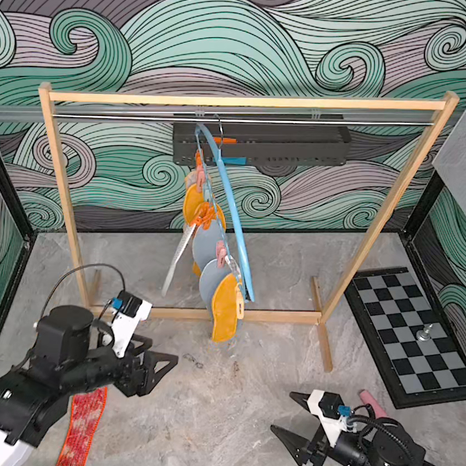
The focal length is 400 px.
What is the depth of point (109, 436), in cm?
84.8
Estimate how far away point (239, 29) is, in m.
0.836
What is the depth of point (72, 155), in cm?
108.8
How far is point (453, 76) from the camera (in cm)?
91.8
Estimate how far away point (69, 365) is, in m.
0.550
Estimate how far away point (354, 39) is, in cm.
86.3
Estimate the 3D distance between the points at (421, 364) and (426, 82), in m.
0.647
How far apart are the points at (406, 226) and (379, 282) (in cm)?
30.1
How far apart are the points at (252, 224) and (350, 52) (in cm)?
53.3
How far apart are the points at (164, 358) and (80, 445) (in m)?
0.357
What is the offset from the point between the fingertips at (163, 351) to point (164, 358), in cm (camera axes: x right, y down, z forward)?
0.6, -0.1, -5.5
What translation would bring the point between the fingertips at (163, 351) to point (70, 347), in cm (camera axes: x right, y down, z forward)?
-10.6, -4.2, -16.5
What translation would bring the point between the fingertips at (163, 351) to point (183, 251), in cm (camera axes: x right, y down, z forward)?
2.8, -17.5, 13.0
